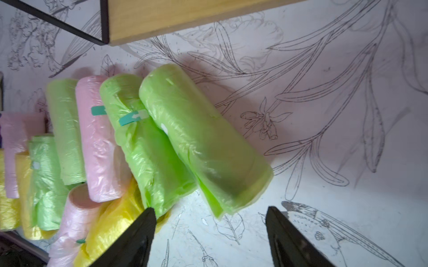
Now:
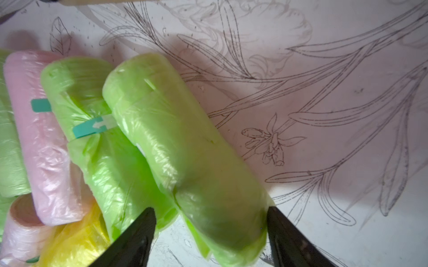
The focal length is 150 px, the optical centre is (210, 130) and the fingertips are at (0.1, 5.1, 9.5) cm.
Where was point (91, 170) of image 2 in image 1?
[131, 147]
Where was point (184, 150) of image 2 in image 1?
[194, 122]
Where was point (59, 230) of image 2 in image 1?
[103, 210]
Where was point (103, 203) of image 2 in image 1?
[138, 173]
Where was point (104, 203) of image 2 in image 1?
[139, 173]
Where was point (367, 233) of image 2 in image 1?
[361, 191]
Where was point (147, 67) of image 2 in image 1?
[167, 71]
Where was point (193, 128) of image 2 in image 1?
[200, 108]
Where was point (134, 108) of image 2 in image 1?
[160, 97]
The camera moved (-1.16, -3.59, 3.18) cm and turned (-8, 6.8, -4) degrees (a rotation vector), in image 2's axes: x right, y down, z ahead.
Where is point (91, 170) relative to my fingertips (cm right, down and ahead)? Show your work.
In image 1: (131, 147)
Lens distortion: small
Without the rotation = (131, 147) rotated by (8, -6.8, 4) degrees = (107, 120)
Parallax in y = 120 - 170 = -50 px
Pixels from centre = 120 - 130 = -10 px
Depth = (focal length · move down - pixels from centre · move ahead) / parallax = (150 · (-3.59) - (-10) · 3.18) / (-50) = (-538.5 - (-31.8)) / (-50) = -506.7 / (-50) = 10.1 cm
Right of the camera ≈ -8.0 cm
Down from the camera ≈ 2.5 cm
From the fingertips = (right, down, depth) - fingertips = (-8.0, 2.5, 10.1) - (0.1, 5.1, 9.5) = (-8.1, -2.6, 0.6) cm
If I closed now, would that point be between the fingertips? no
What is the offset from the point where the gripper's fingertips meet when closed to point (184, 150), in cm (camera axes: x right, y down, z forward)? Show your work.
In image 1: (194, 122)
Lens distortion: small
Without the rotation = (194, 122) rotated by (8, -6.8, 4) degrees = (177, 99)
Parallax in y = 99 - 150 = -51 px
Pixels from centre = 99 - 130 = -31 px
Depth = (focal length · move down - pixels from centre · move ahead) / parallax = (150 · (-3.59) - (-31) · 3.18) / (-51) = (-538.5 - (-98.58)) / (-51) = -439.92 / (-51) = 8.6 cm
Right of the camera = (x - centre x) · depth / focal length = (184 - 210) · 8.6 / 150 = -1.5 cm
Down from the camera = (y - centre y) · depth / focal length = (150 - 130) · 8.6 / 150 = 1.1 cm
From the fingertips = (right, down, depth) - fingertips = (-1.5, 1.1, 8.6) - (0.1, 5.1, 9.5) = (-1.6, -4.0, -0.9) cm
If I closed now, would that point be between the fingertips? no
